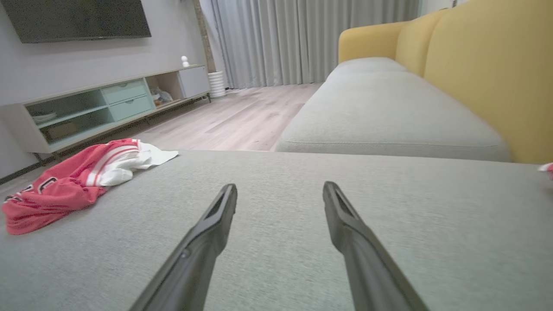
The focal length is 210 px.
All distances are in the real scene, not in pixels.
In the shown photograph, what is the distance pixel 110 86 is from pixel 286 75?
2.543m

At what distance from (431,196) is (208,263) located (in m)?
0.268

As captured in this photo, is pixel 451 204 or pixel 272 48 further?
pixel 272 48

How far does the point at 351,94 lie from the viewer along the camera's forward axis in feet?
2.682

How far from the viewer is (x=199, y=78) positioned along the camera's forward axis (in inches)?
108.80

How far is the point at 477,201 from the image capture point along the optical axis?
232 mm

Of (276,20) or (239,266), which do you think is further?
(276,20)

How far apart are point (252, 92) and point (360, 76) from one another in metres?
2.434

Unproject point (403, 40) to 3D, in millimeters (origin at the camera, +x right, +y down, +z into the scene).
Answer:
(1130, -1179, 1858)

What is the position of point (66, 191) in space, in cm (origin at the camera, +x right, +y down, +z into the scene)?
(-31.7, 2.8, 31.1)

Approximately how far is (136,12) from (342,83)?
2.467m

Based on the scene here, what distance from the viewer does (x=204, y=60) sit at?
333.0 cm

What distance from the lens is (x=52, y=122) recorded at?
1.473m

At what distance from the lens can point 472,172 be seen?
0.939ft

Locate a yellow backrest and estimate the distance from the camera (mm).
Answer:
(497,65), 549 mm

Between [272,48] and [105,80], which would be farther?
[272,48]

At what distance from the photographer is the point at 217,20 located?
347.3 cm

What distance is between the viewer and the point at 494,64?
56.4 centimetres
